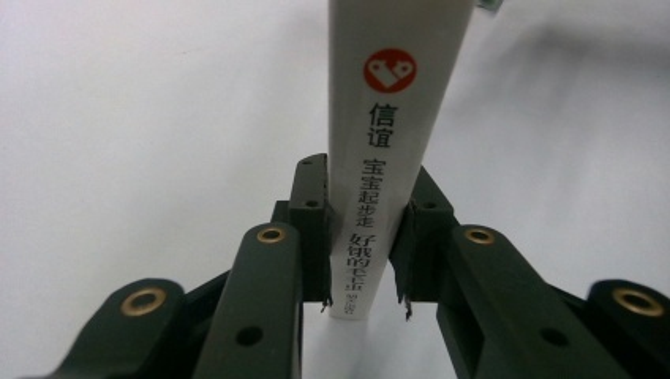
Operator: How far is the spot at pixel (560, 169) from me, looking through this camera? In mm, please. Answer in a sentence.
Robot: The spot at pixel (560, 169) appears at a camera distance of 191 millimetres.
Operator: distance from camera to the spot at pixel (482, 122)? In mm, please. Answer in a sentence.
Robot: Relative to the camera, the spot at pixel (482, 122) sits at a depth of 211 millimetres.
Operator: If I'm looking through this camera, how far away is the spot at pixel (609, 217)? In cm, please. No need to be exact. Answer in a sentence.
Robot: In this image, the depth of the spot at pixel (609, 217) is roughly 18 centimetres.
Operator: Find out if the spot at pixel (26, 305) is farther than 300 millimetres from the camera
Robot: no
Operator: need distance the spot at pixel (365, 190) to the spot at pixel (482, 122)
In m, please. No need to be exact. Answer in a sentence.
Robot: The segment joining the spot at pixel (365, 190) and the spot at pixel (482, 122) has a length of 0.16 metres.
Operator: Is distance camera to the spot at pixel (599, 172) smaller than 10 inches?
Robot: yes
